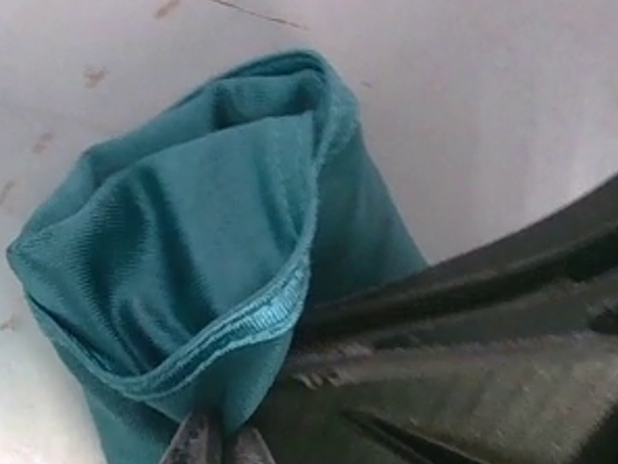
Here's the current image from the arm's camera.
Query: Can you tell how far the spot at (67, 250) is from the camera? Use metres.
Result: 0.149
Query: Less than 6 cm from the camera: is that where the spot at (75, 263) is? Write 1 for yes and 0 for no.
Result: 0
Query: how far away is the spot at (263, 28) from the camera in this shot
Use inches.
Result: 7.1
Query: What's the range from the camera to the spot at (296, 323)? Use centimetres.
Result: 15.7
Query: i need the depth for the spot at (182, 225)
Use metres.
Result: 0.151
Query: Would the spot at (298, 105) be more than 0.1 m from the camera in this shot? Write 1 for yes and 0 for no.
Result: 1
